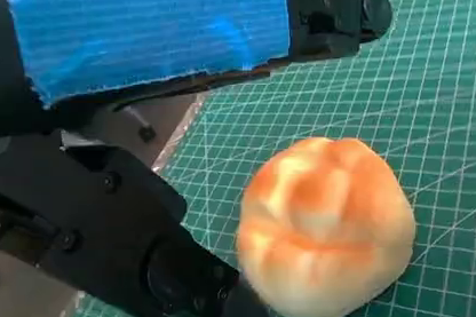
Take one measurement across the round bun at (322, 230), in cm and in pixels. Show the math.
Real span: about 7.2 cm
Endpoints: (275, 156), (368, 302)
Apparent span = sqrt((368 - 275)^2 + (302 - 156)^2) = 173 px
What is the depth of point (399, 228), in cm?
17.5
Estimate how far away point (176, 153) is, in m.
0.301
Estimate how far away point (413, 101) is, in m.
0.256
